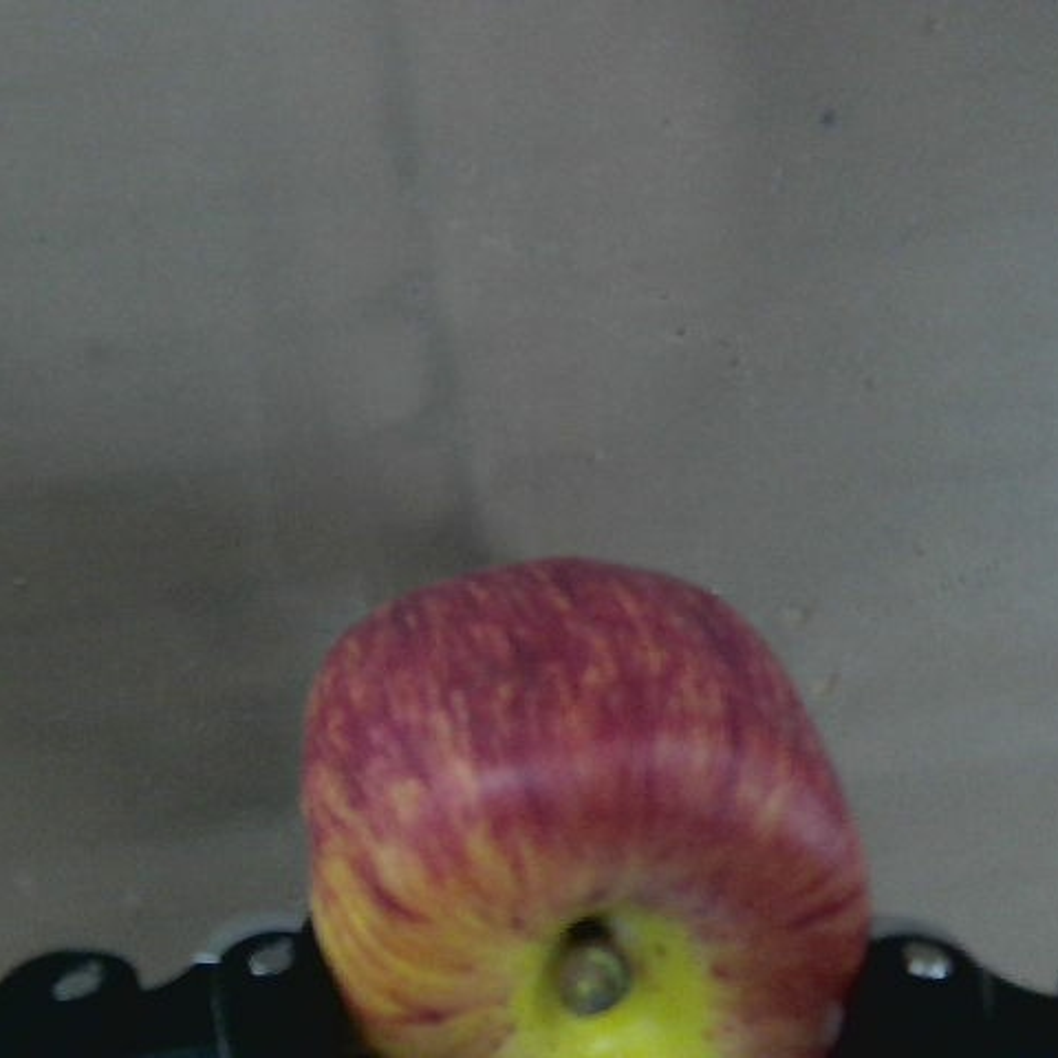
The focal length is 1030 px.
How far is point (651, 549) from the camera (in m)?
0.163
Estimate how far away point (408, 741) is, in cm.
10.5
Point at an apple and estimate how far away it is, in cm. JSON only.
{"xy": [583, 849], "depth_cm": 9.9}
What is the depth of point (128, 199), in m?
0.141
